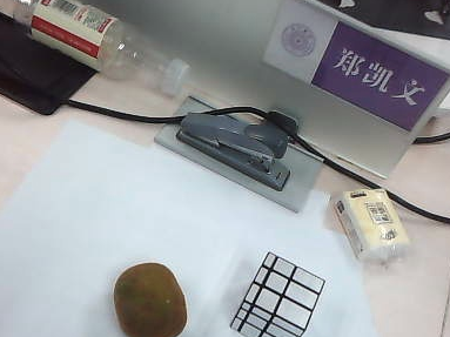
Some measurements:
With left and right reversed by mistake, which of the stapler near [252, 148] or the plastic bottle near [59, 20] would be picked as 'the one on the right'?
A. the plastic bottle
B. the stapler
A

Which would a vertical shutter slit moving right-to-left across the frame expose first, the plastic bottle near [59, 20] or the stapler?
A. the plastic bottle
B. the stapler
B

